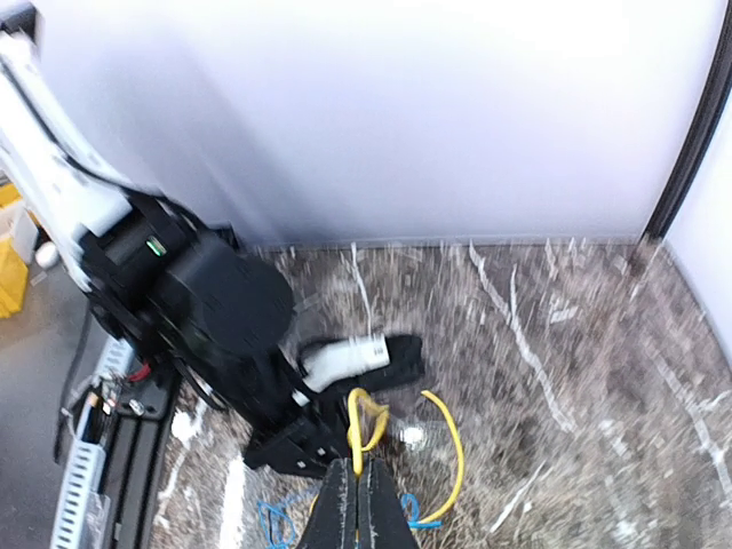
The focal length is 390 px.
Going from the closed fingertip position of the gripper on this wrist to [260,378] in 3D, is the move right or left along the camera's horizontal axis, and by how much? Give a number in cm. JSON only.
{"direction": "left", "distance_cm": 6.7}

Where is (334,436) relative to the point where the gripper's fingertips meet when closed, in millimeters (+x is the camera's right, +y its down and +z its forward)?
(-15, 64, 173)

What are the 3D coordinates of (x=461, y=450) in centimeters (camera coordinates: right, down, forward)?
(9.8, 16.2, 33.1)

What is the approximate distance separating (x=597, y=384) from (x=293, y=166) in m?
0.462

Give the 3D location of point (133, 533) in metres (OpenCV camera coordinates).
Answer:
(-0.219, 0.255, 0.286)

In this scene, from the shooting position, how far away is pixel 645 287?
455 mm

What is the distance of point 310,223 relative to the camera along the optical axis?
0.571 metres

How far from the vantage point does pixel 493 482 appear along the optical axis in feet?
1.040

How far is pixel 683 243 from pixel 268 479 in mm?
691

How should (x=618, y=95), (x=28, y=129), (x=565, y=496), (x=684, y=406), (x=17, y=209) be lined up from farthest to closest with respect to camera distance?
(x=17, y=209)
(x=618, y=95)
(x=684, y=406)
(x=565, y=496)
(x=28, y=129)

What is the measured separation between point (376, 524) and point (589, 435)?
0.379 meters

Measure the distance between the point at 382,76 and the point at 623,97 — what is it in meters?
0.329

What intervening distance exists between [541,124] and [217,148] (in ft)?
1.398

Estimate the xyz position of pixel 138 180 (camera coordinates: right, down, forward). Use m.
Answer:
(-0.324, -0.143, 0.515)

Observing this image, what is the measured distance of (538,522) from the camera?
11.18 inches

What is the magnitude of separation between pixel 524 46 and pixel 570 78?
0.254 ft

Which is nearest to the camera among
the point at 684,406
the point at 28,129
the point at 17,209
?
the point at 28,129

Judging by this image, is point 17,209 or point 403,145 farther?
point 17,209

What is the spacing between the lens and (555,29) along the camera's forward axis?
35.2 cm

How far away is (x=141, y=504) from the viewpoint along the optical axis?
307 mm

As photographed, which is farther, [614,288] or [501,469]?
[614,288]

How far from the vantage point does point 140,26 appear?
349 millimetres

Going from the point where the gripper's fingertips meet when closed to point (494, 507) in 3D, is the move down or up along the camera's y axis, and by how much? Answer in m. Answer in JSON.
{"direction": "down", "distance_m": 0.160}

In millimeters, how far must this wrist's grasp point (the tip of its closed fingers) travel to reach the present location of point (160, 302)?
189

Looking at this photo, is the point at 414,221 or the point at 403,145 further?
the point at 414,221

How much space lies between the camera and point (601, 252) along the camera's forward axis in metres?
0.508

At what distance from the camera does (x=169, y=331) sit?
24.8cm
